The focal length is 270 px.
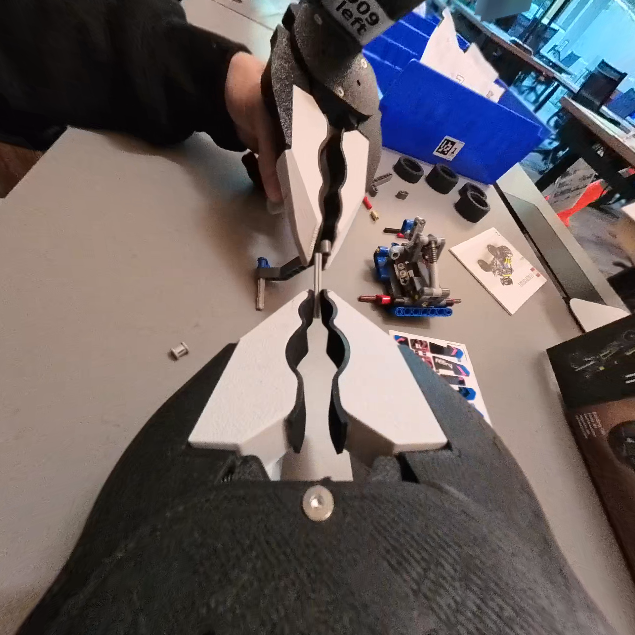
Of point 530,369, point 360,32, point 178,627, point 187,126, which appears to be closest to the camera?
point 178,627

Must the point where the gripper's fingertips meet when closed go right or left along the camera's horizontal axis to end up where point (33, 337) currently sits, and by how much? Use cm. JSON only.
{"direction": "left", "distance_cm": 14.7}

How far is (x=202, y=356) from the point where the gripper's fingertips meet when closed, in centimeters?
8.0

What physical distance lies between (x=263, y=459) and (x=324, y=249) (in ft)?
0.391

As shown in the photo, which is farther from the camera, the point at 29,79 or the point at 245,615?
the point at 29,79

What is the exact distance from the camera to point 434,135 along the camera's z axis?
0.407m

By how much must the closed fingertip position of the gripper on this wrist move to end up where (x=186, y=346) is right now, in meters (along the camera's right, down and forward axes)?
(-0.077, 0.031, 0.004)

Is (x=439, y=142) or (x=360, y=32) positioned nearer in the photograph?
(x=360, y=32)

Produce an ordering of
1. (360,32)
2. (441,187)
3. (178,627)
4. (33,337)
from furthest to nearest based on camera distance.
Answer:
(441,187), (360,32), (33,337), (178,627)

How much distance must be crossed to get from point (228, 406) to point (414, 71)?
0.443 m

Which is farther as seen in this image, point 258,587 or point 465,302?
point 465,302

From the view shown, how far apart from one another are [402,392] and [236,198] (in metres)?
0.232

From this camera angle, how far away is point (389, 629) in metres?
0.037

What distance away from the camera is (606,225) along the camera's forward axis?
10.611 ft

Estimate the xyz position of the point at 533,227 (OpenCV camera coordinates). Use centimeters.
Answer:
(38.3, -16.0, 47.2)

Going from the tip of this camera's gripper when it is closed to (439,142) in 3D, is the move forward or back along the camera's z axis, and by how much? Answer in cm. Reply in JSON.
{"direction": "forward", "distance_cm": 26.5}

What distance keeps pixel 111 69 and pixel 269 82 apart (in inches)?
5.66

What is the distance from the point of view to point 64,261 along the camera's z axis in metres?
0.162

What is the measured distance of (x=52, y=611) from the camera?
1.60 inches

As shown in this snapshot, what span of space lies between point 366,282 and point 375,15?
17.5 cm

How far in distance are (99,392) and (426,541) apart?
0.158 m

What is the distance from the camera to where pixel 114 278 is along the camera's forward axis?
0.167m

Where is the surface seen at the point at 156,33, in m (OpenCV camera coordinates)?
(-0.113, -0.200, 0.187)

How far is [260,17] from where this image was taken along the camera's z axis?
518 millimetres

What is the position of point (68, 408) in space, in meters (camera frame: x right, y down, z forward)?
(-0.120, 0.044, 0.128)

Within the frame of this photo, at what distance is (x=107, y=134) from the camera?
0.743ft

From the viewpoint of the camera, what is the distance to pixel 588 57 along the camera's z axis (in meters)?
3.957
